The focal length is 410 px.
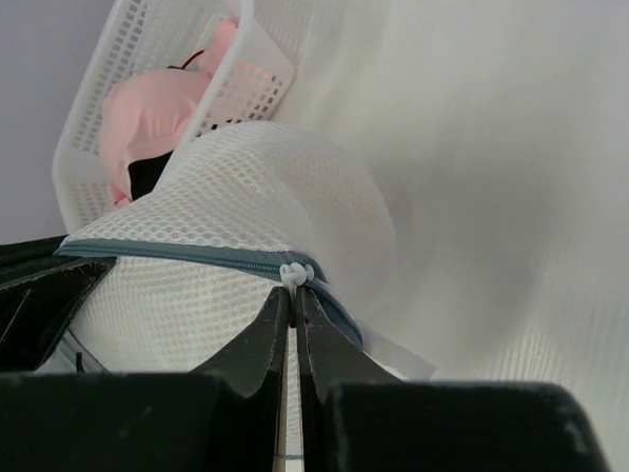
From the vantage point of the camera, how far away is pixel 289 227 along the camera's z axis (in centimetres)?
16.2

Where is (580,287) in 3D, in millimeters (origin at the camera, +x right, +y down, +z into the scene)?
(163, 31, 254)

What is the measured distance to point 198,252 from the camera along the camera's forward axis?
0.509 feet

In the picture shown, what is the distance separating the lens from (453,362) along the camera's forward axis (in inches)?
11.72

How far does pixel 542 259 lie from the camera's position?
269mm

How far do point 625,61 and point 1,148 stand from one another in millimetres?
777

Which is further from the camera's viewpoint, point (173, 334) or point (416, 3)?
point (416, 3)

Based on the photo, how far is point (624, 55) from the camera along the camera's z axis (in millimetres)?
254

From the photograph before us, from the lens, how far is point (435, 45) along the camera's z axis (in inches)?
13.13

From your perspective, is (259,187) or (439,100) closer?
(259,187)

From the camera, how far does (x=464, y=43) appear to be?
1.045ft

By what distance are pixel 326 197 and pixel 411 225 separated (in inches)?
5.81

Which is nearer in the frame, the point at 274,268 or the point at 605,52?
the point at 274,268

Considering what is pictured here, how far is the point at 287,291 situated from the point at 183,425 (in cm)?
10.3

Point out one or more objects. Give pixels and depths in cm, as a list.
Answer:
- bag (232,201): 16.9 cm

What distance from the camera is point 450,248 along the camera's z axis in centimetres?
30.8

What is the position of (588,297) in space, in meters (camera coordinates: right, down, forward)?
(0.166, 0.037, 0.251)

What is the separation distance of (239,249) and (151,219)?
0.047m
